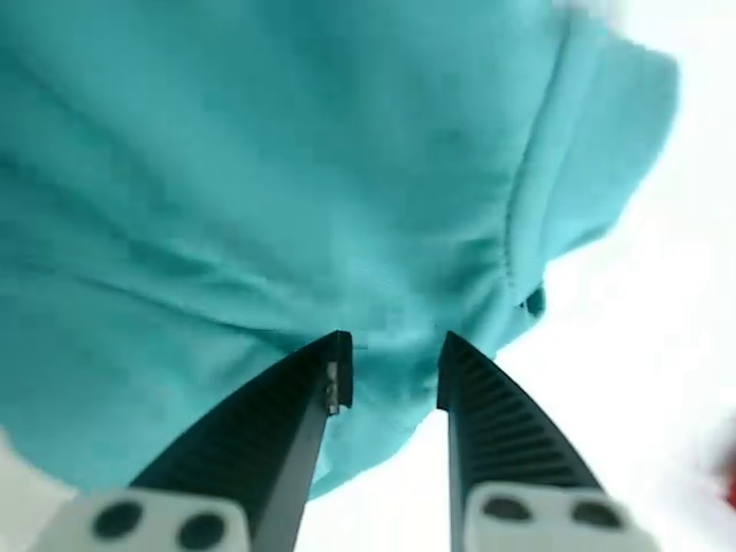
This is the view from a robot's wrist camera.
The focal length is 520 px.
- How far does the spot at pixel (316, 390) lie from the point of view of this shot (centimeters)?
- 11.3 cm.
- How far does the spot at pixel (564, 368) lie from the point of view of this shot (centimeters)?
- 15.7 cm.
- How far does the spot at pixel (329, 482) lie from the point of view of this shot (centimeters)?
- 17.4 cm.
- How far does the spot at pixel (139, 506) lie from the point of view of this shot (centimeters)?
- 7.3 cm.
- How far does the spot at pixel (516, 414) lie from the point of view of this shot (centimeters)?
- 9.9 cm.
